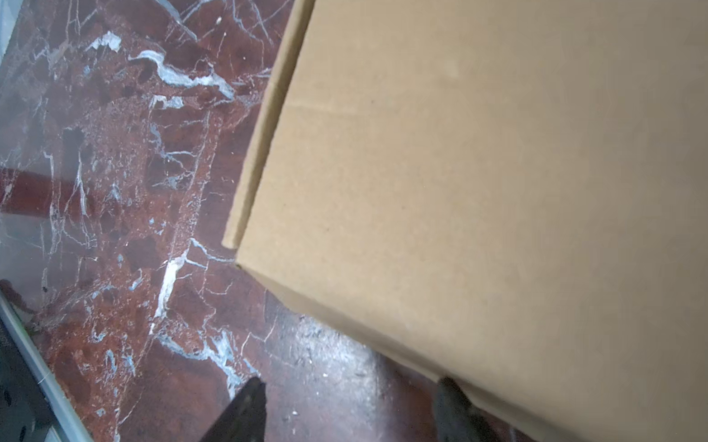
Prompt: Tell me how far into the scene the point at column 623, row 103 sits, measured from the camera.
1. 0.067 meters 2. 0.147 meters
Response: 1

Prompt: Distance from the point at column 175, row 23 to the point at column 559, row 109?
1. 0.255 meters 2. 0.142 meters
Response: 1

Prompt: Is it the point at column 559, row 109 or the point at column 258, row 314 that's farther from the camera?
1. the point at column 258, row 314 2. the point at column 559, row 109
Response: 1

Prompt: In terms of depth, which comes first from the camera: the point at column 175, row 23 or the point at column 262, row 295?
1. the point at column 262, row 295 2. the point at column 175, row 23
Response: 1

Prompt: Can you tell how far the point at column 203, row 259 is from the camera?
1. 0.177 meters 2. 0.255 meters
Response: 1

